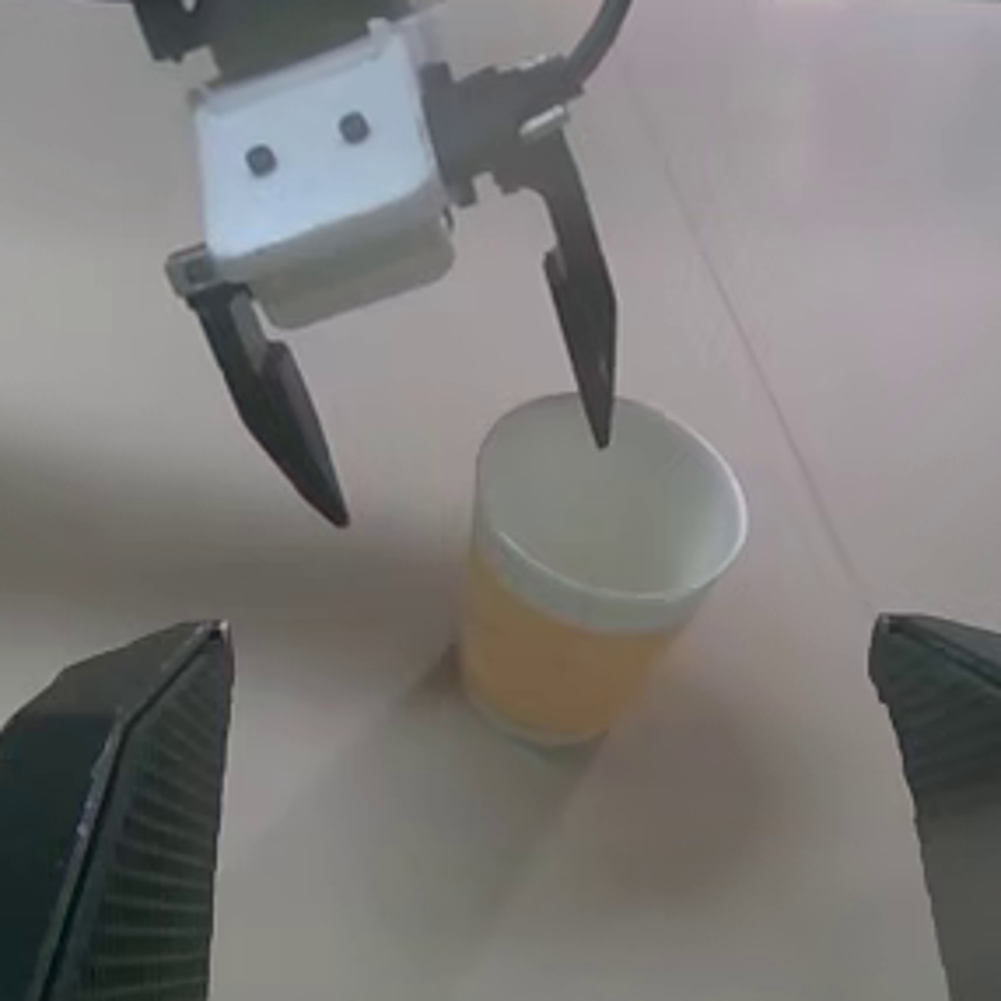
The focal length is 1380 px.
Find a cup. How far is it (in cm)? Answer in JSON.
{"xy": [645, 544], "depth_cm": 38.5}
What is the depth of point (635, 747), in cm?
41.3
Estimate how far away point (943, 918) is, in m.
0.089
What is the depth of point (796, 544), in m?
0.481
